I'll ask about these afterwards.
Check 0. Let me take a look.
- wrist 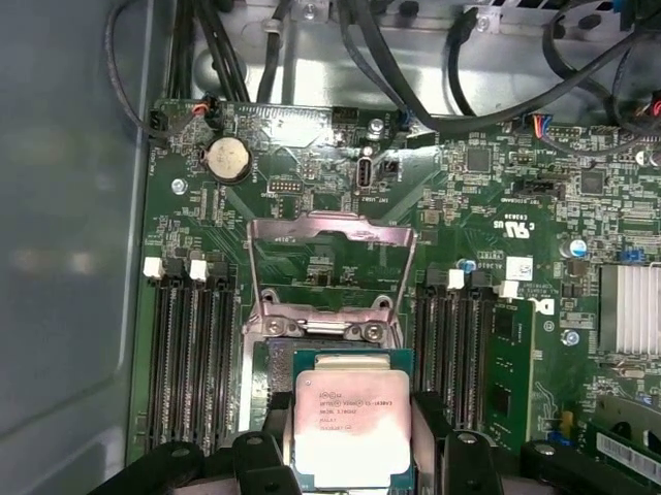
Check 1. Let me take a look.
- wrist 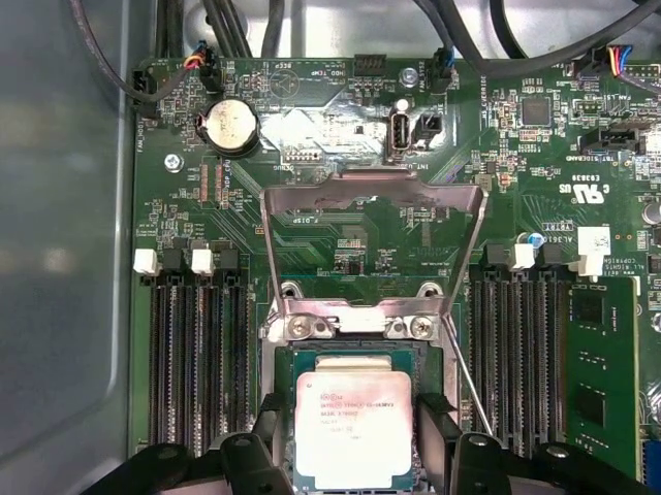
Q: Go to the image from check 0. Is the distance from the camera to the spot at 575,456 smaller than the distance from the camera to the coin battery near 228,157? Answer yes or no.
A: Yes
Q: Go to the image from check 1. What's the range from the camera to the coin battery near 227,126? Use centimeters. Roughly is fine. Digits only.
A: 16
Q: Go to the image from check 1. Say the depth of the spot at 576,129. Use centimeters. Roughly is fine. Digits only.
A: 17
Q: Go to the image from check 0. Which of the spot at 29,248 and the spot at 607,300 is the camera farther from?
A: spot at 607,300
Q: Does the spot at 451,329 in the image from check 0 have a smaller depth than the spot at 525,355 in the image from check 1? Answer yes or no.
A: No
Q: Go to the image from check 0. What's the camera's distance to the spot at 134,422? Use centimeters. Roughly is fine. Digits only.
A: 19
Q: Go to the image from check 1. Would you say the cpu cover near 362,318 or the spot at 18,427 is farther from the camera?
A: cpu cover near 362,318
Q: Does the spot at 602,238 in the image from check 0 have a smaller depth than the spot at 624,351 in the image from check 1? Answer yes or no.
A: No
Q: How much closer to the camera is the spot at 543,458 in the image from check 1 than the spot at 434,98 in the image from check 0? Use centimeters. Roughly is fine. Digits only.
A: 12
